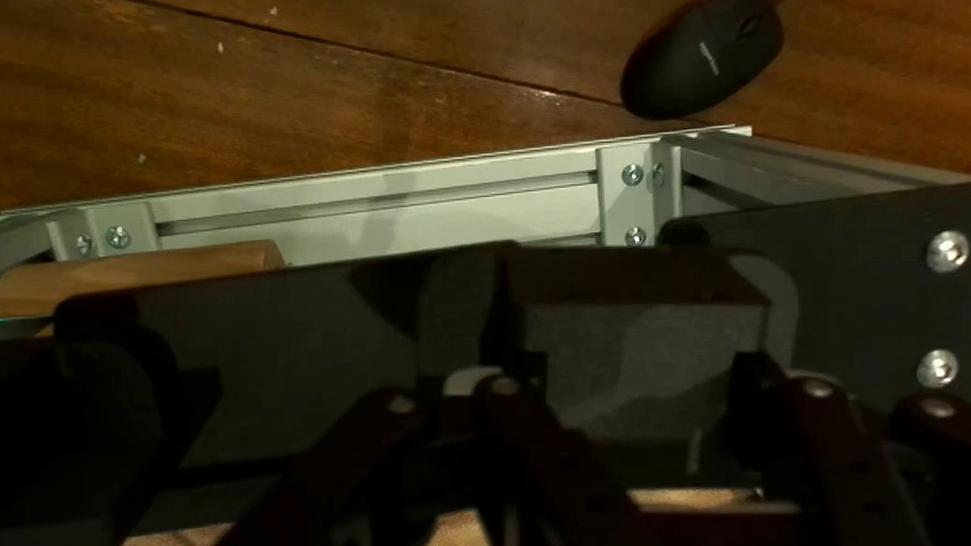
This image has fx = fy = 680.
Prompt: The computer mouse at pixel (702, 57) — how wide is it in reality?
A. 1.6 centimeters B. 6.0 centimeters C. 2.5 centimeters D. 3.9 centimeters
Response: B

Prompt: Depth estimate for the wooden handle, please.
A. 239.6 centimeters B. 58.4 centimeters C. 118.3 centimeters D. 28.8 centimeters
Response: D

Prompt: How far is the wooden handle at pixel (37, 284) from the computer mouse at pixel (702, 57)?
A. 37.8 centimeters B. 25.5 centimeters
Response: A

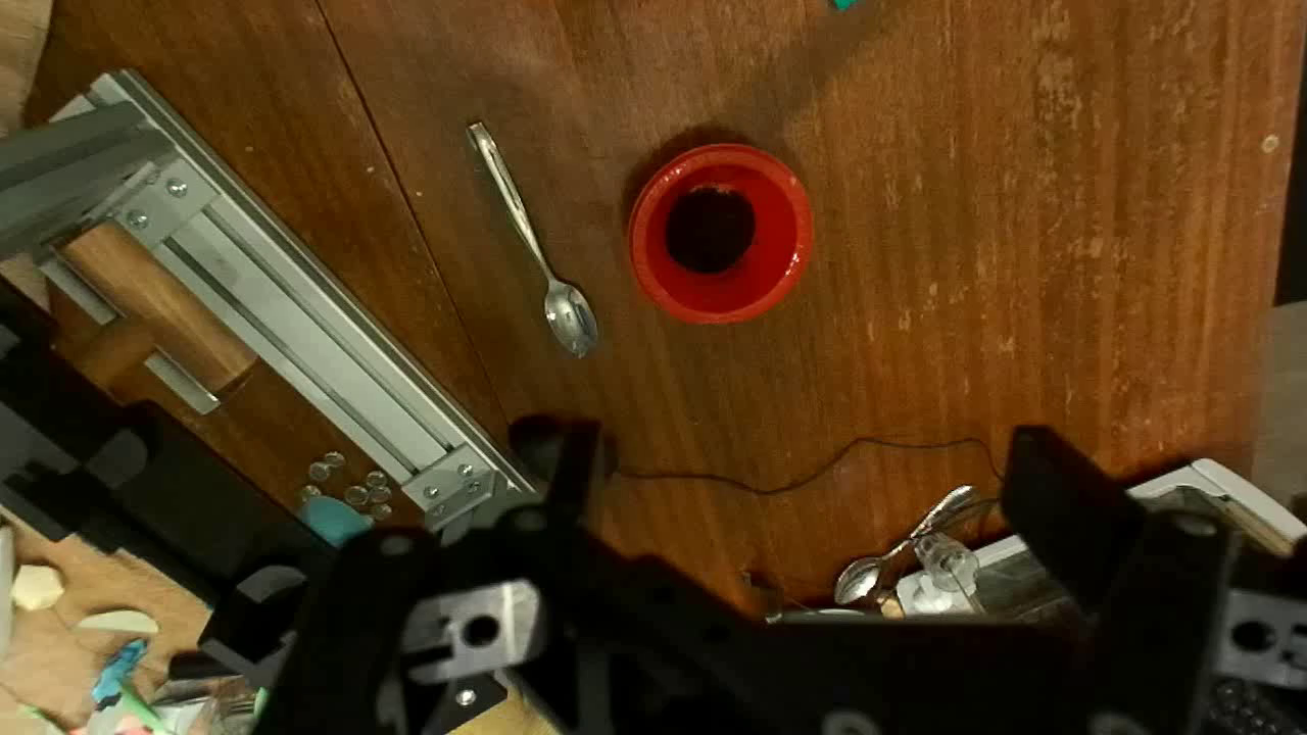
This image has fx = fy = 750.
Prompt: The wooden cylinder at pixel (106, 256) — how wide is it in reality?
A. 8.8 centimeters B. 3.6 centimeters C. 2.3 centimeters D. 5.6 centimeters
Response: B

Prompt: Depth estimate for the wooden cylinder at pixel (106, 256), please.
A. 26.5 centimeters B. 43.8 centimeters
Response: B

